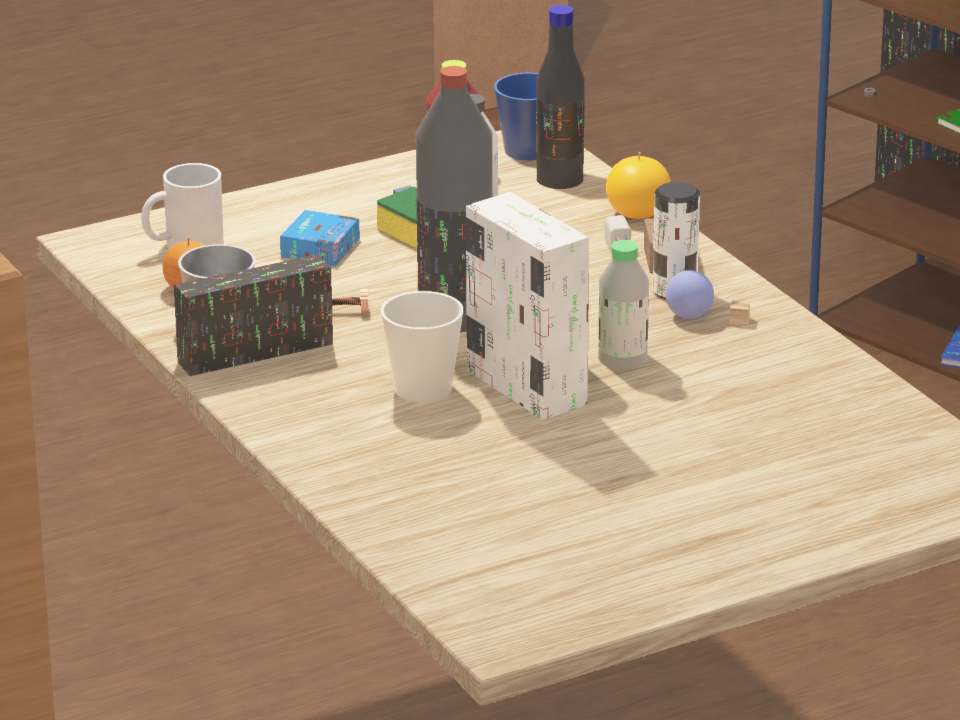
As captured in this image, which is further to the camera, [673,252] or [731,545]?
[673,252]

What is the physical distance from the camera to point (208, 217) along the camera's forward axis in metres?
4.290

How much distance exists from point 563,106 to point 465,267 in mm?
407

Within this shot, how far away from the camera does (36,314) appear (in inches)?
227.86

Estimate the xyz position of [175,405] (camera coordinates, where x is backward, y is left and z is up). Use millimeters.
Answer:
(-5514, 472, -71)

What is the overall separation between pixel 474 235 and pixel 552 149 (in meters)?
0.523

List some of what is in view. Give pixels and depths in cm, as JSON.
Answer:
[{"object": "bottle", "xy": [560, 107], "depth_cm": 442.0}, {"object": "can", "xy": [674, 232], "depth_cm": 415.3}]

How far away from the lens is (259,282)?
4023mm

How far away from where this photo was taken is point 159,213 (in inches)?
173.79

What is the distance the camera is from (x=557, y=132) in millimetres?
4436

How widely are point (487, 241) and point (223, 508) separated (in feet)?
4.604

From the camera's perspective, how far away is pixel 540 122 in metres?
4.444

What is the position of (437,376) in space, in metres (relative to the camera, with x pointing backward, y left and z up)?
(-3.964, 0.047, -0.018)

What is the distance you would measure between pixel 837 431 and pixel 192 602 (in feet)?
4.506

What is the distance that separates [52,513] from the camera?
5.223 metres

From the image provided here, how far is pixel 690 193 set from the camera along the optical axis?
4.147 metres

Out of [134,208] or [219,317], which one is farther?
[134,208]
